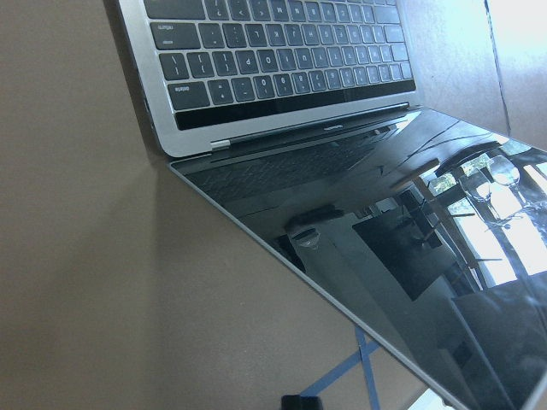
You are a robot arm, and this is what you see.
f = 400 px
- How much is the distance from the surface at x=532, y=303 to the surface at x=302, y=297? (Unit: mm)
= 173
- How much is the distance from the surface at x=498, y=281 to the surface at x=493, y=35? (Unit: mm)
= 533
- How much is the distance from the surface at x=349, y=79 to the surface at x=194, y=142? (Unit: mm)
= 170
- How far does the surface at x=194, y=142 lie from the point of view of this shot? (Unit: mm)
= 258
- i need the depth for the surface at x=302, y=297
(Unit: mm)
= 313
- How far does the camera sit from the surface at x=532, y=303? (Unit: mm)
= 165
- How far is the surface at x=498, y=281 from where the picture was taken? (Unit: mm)
= 177
- Now determine: the surface at x=349, y=79 or the surface at x=493, y=35, which is farther from the camera?
= surface at x=493, y=35
